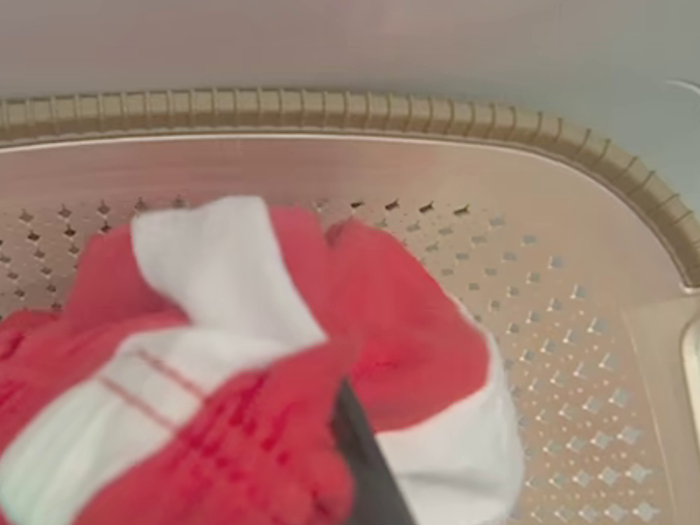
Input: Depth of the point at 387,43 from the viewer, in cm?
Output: 21.8 cm.
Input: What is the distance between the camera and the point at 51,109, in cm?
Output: 20.5 cm.
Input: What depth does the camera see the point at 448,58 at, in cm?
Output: 23.4 cm.
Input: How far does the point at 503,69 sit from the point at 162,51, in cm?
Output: 10.8 cm.
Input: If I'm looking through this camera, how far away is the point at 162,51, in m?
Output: 0.197 m.
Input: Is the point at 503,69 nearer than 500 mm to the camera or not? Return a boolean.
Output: True
